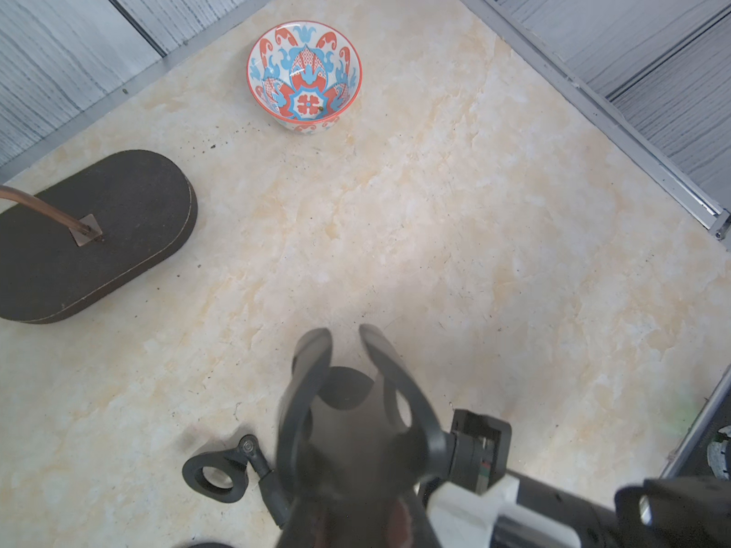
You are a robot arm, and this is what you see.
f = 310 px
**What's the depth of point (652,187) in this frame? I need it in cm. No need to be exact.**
It's 41 cm away.

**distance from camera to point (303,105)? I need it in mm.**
I'd say 374 mm.

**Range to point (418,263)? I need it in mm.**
Roughly 353 mm.

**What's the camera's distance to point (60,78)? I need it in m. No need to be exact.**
Its depth is about 0.33 m.

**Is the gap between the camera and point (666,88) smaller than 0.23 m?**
nope

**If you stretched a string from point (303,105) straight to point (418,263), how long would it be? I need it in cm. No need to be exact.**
Straight line: 22 cm.

